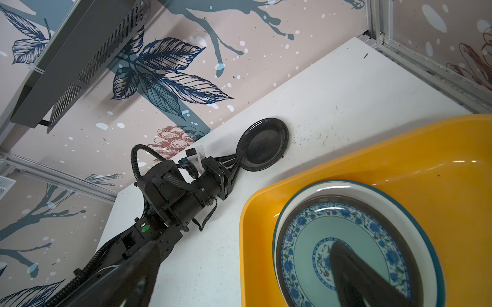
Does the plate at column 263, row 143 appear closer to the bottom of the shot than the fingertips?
no
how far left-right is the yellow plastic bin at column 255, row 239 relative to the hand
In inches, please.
right: 0.8
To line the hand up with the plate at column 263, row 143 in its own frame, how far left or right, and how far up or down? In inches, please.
right: 2.1 / down: 4.0
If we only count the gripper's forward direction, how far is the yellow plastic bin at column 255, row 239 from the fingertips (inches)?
5.5
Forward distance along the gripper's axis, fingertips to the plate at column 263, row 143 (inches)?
13.8
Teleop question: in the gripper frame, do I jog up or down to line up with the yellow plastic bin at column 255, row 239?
down
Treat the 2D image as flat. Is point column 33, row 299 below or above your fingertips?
below
